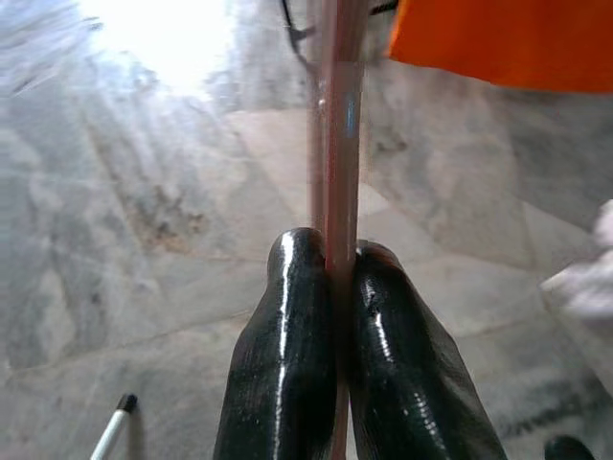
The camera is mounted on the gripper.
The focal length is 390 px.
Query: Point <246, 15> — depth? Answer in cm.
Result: 103.9 centimetres.
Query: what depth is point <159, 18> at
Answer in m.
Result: 1.077 metres.
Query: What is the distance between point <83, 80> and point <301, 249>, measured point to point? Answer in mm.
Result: 1165 millimetres.
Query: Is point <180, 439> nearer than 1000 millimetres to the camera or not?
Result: Yes.
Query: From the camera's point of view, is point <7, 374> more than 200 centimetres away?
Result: No.
